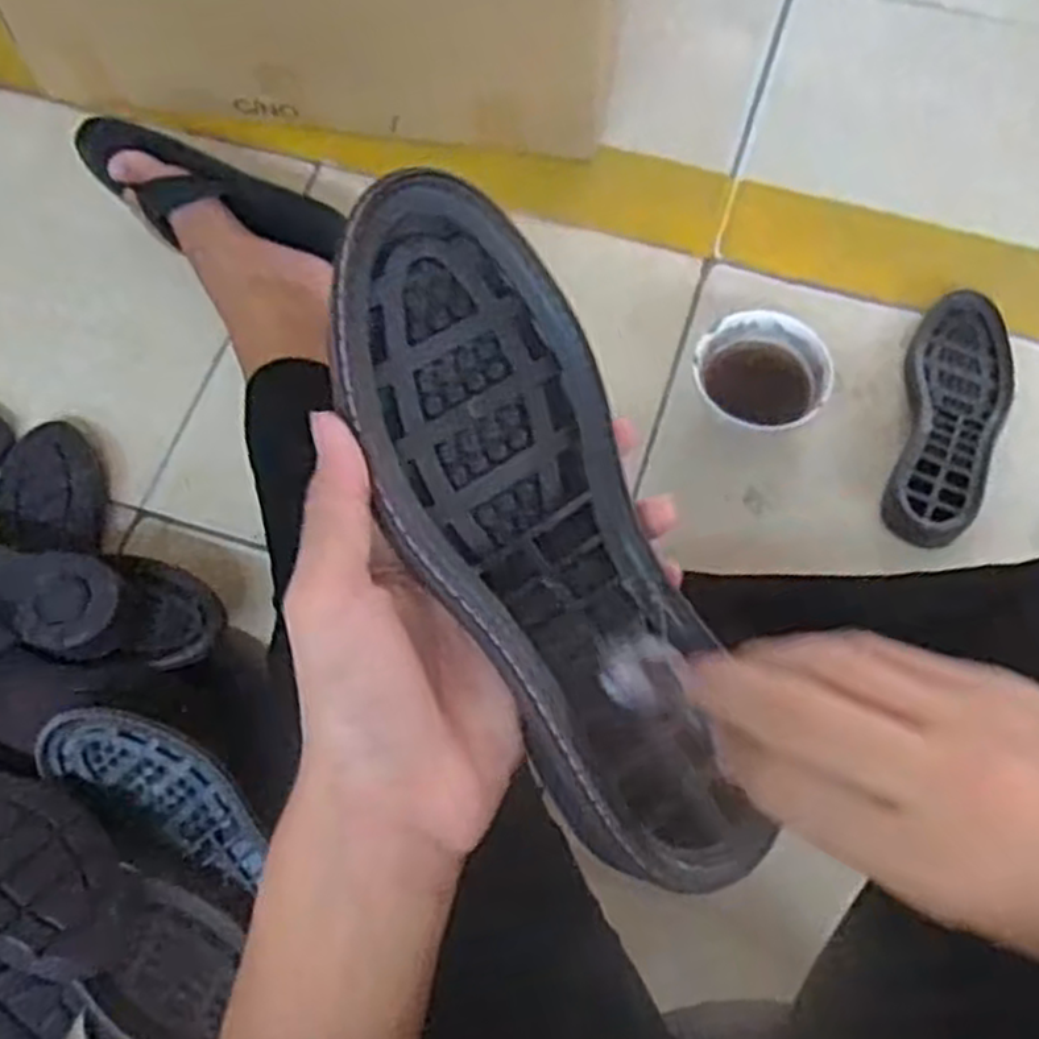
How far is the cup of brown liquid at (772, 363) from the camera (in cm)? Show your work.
Edge pixels: (693, 370), (834, 370)
True size ≈ 12.2 cm
Apparent size = 834 - 693 = 141 px
Focal length ≈ 1000 px
Distance from the camera = focal length × true size / apparent size = 1000 × 12.2 / 141 = 86.5 cm
